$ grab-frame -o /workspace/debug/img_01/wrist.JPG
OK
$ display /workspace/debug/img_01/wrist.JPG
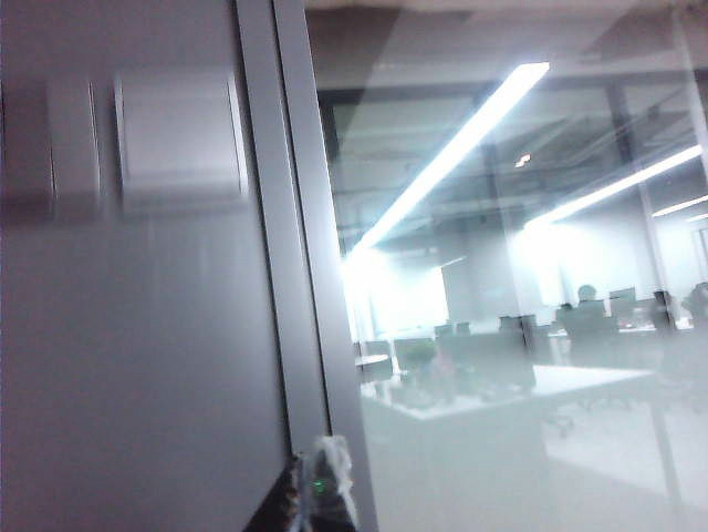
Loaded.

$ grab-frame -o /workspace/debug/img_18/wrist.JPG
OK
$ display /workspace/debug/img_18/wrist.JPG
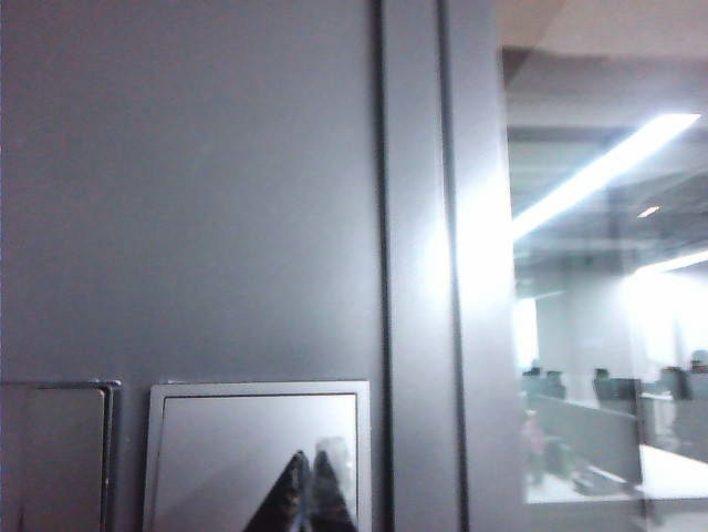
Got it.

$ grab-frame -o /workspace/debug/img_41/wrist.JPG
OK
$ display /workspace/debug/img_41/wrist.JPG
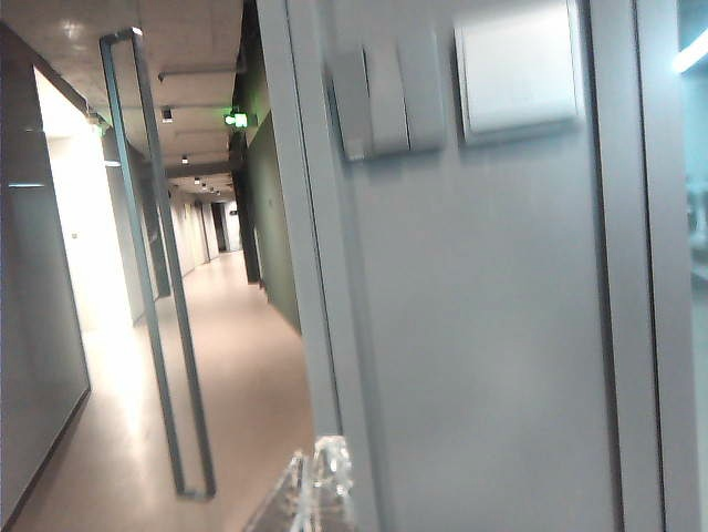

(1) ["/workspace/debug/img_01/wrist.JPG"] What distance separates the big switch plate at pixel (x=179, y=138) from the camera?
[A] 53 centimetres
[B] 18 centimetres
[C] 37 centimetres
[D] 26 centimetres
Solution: C
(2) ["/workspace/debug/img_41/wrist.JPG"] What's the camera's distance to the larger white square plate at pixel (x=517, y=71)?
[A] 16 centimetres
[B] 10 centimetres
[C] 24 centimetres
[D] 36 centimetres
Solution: D
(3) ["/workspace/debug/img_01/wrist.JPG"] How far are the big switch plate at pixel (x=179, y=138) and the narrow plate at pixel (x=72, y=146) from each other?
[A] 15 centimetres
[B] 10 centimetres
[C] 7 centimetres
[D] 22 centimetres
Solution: C
